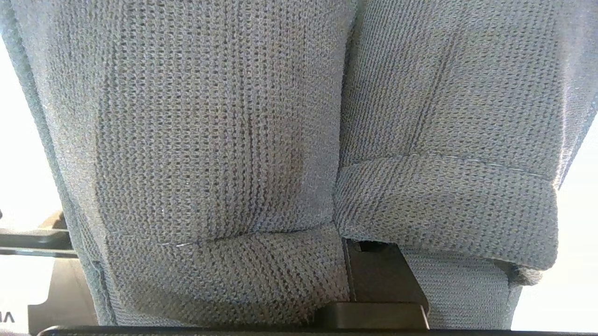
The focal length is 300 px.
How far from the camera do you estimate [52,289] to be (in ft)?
1.06

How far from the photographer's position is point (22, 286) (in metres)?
0.32

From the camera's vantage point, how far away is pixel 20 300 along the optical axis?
0.33 meters

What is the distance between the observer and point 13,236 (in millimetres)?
339

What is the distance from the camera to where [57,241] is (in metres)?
0.34

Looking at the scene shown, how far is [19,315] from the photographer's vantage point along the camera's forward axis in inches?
12.93

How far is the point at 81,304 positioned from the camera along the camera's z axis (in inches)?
12.81

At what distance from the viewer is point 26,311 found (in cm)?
32.8
